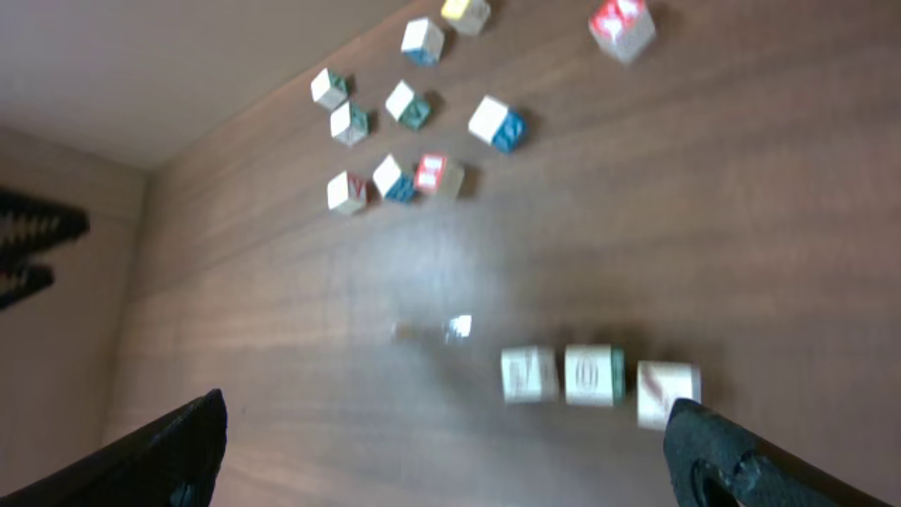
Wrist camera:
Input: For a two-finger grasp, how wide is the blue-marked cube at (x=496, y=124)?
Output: Something like 3 centimeters.
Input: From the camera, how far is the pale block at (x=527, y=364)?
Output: The camera is 31 centimeters from the pale block at (x=527, y=364).
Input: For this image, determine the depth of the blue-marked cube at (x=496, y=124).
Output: Somewhere near 37 centimeters.
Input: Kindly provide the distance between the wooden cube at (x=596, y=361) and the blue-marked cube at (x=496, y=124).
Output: That's roughly 20 centimeters.
